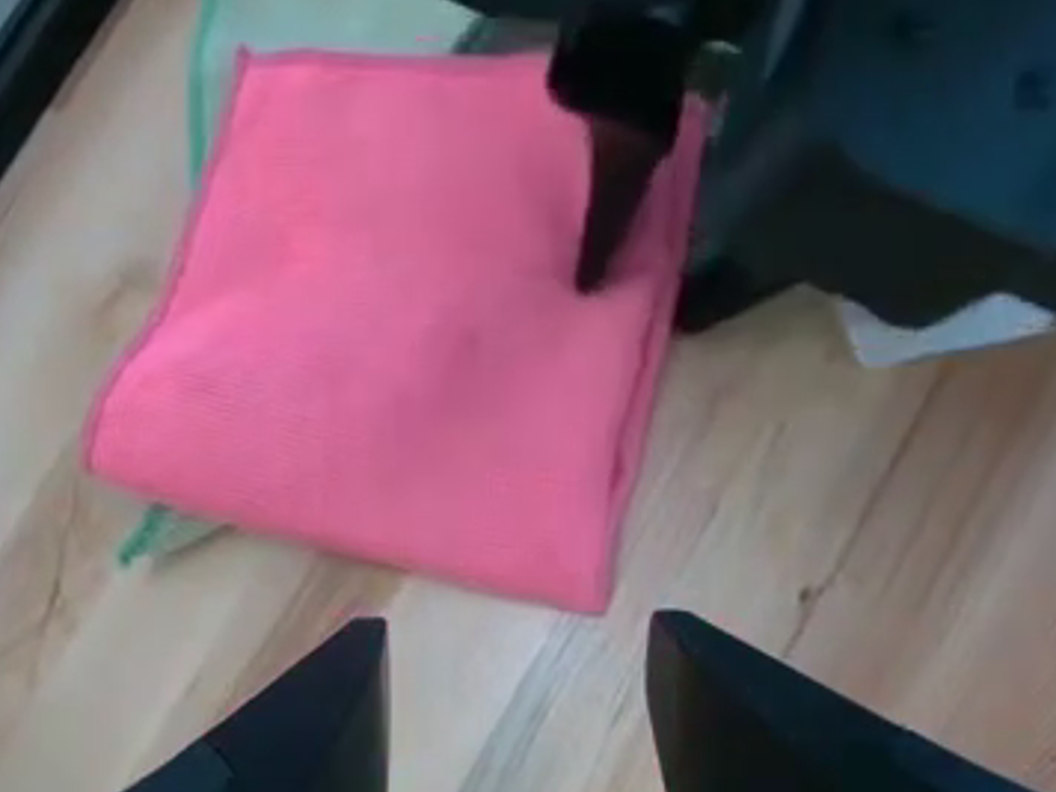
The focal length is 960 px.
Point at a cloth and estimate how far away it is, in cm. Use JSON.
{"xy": [378, 393], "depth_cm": 26.9}
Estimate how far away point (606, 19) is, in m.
0.185
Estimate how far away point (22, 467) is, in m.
0.330
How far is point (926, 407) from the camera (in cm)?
24.6
